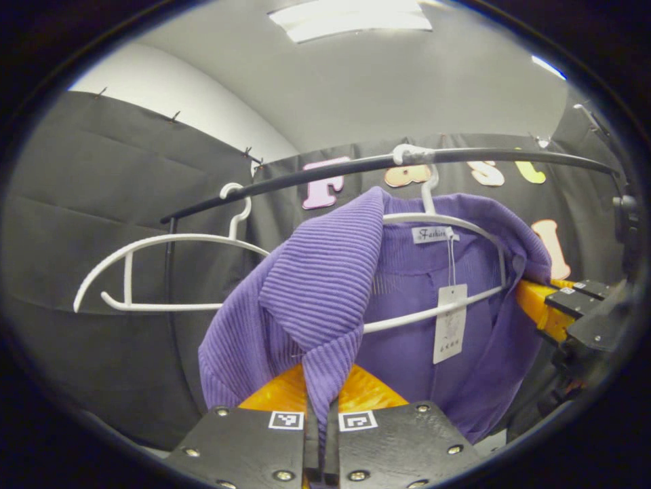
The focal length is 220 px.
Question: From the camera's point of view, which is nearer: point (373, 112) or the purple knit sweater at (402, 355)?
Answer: The purple knit sweater at (402, 355).

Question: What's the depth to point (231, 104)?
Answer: 153.7 centimeters.

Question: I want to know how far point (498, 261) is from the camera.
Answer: 19.2 centimeters.

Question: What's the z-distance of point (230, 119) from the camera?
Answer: 152.3 centimeters.

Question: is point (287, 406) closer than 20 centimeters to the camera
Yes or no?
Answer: Yes.

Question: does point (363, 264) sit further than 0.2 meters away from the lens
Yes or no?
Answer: No.

